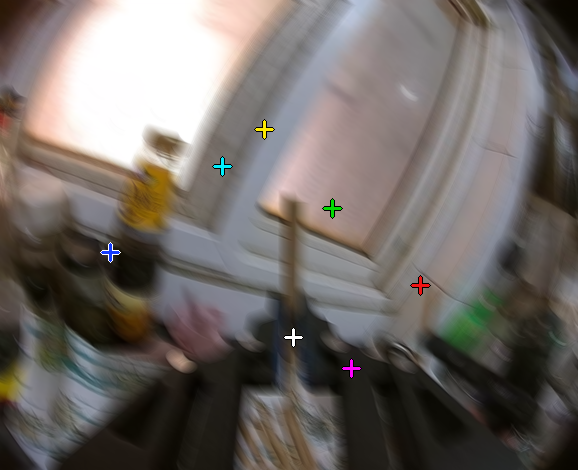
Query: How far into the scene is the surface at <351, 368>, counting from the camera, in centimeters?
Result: about 6.3cm
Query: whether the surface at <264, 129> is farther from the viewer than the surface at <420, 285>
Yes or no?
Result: no
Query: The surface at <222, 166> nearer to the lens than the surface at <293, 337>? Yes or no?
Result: no
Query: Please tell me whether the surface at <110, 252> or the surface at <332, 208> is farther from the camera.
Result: the surface at <332, 208>
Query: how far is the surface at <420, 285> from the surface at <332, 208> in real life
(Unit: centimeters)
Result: about 25.0cm
